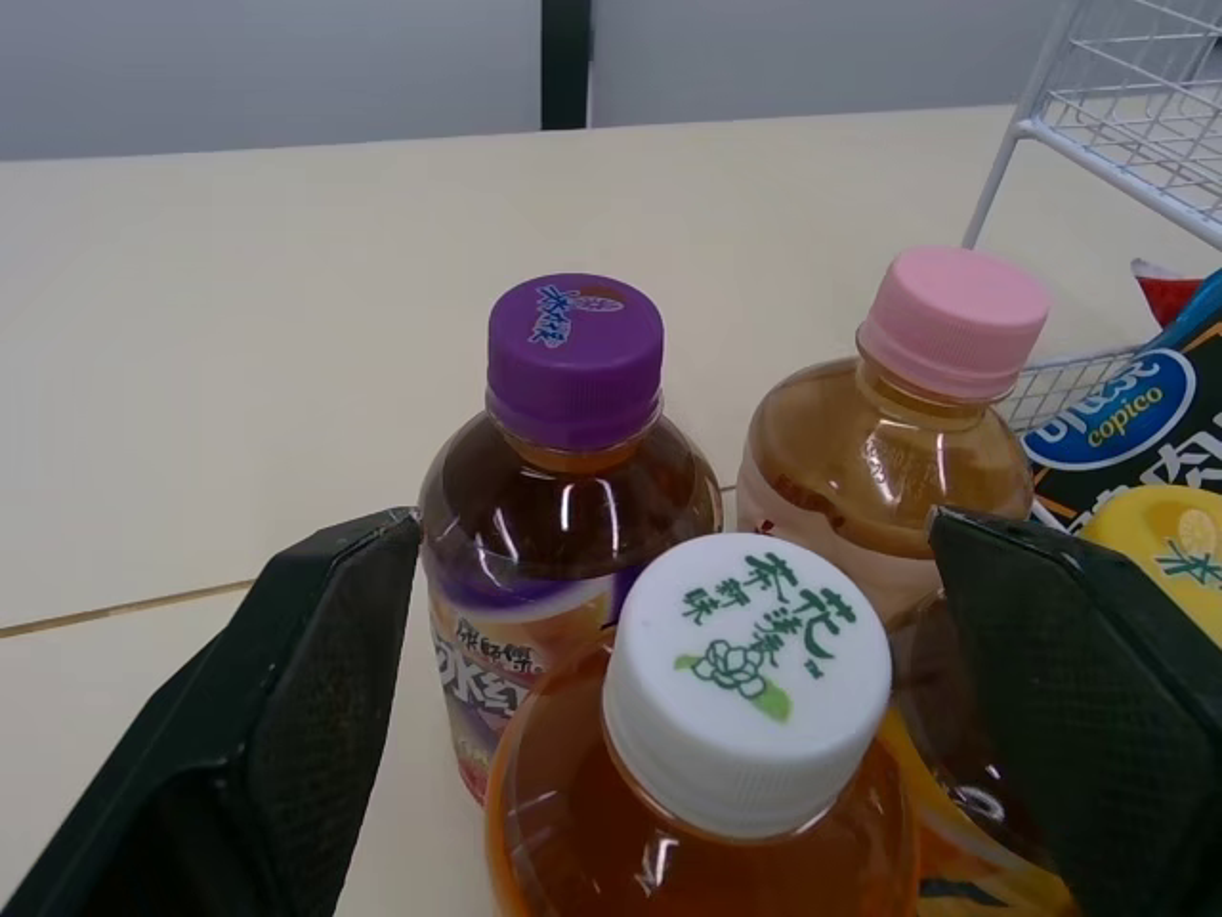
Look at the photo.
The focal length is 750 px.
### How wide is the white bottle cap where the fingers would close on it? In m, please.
About 0.026 meters.

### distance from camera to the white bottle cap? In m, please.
About 0.073 meters.

